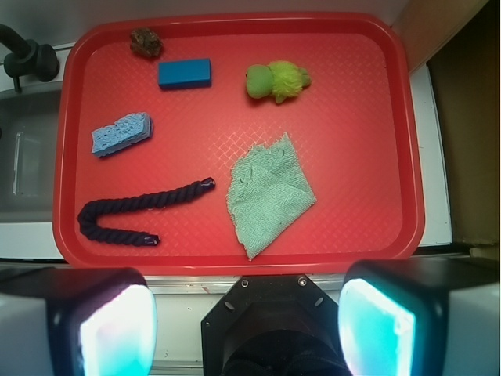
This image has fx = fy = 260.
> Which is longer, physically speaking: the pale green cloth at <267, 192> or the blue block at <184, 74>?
the pale green cloth
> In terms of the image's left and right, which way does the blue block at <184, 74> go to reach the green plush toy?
right
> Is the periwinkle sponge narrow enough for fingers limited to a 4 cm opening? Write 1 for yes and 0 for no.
1
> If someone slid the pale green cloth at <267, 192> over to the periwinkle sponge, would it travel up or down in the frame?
up
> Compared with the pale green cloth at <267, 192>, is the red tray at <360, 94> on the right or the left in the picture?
right
